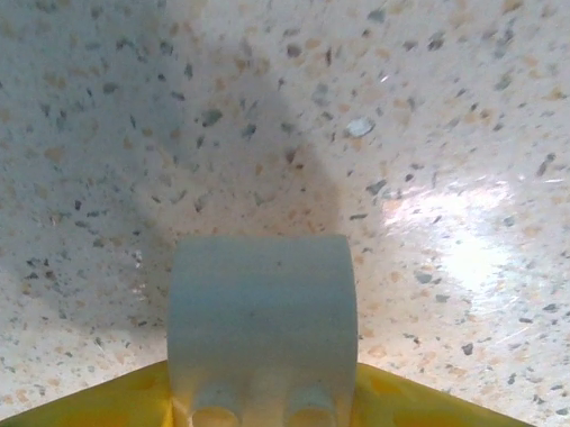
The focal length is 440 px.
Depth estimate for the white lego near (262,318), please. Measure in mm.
The camera is 74mm from the white lego near (262,318).
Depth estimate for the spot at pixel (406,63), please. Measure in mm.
The camera is 87mm from the spot at pixel (406,63).
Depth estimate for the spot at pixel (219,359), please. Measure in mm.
The camera is 73mm from the spot at pixel (219,359).
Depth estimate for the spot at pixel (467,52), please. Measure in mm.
The camera is 87mm from the spot at pixel (467,52).
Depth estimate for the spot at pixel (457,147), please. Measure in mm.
The camera is 94mm from the spot at pixel (457,147).
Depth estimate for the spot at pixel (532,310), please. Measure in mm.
The camera is 109mm from the spot at pixel (532,310).
